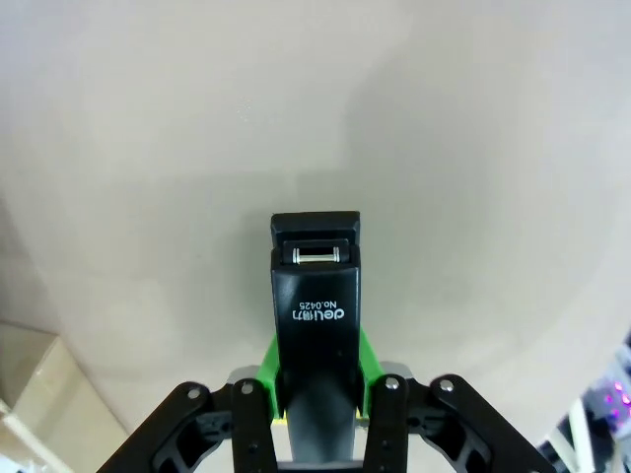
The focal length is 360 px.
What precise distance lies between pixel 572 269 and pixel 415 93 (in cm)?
15.3

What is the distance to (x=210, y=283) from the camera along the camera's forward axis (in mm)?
193

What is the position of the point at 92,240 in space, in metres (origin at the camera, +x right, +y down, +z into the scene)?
(-0.130, -0.002, 0.180)

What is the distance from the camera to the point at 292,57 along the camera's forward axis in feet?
0.420

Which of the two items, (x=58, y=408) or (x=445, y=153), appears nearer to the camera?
(x=445, y=153)

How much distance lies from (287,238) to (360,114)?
65 millimetres

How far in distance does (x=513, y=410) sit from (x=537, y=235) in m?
0.199

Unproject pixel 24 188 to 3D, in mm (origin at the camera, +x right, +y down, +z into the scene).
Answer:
(-174, -33, 160)

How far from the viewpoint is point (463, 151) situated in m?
0.148

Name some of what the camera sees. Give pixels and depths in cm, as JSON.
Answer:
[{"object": "small black stapler", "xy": [315, 297], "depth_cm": 11.0}]

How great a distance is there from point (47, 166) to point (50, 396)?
0.599ft

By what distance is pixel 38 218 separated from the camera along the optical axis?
172mm

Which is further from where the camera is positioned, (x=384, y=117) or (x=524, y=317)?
(x=524, y=317)

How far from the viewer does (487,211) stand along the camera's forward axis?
0.165 m

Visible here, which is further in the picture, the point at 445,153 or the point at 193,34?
the point at 445,153

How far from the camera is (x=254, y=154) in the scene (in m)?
0.152

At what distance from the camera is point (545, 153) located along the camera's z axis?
14.5 cm

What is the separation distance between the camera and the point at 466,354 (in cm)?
22.5
